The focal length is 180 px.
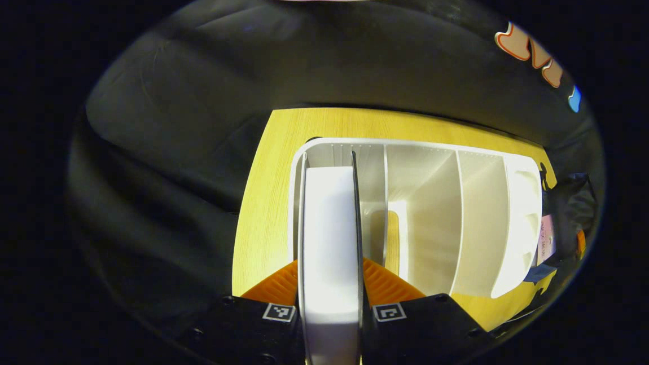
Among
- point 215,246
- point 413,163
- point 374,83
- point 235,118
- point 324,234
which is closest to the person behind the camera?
point 324,234

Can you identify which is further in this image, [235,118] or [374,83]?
[235,118]

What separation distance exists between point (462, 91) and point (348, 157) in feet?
1.16

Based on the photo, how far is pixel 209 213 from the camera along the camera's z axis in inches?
20.72

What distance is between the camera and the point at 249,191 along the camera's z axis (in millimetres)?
353

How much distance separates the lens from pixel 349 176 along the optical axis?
13.2 cm

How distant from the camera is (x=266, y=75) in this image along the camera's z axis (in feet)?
1.02

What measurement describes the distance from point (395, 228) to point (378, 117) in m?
0.32

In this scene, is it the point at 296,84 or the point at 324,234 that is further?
the point at 296,84

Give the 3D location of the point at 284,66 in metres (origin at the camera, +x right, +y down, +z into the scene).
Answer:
(-0.085, -0.266, 0.287)

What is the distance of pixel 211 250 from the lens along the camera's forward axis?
51.6 centimetres

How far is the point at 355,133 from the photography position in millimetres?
417

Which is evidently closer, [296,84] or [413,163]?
[413,163]

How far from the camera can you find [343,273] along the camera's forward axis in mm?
98

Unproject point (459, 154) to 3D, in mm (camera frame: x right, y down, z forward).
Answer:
(163, -39, 172)

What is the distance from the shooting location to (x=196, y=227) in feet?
1.57

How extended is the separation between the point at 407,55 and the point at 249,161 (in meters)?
0.54

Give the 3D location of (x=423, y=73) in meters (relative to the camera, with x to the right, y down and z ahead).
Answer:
(0.193, -0.250, 0.256)

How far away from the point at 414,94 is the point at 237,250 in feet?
1.75

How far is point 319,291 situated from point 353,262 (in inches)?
1.21

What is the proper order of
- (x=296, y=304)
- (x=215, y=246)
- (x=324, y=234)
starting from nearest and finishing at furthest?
(x=296, y=304), (x=324, y=234), (x=215, y=246)

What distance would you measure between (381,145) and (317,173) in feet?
0.27

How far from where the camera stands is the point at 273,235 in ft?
1.02
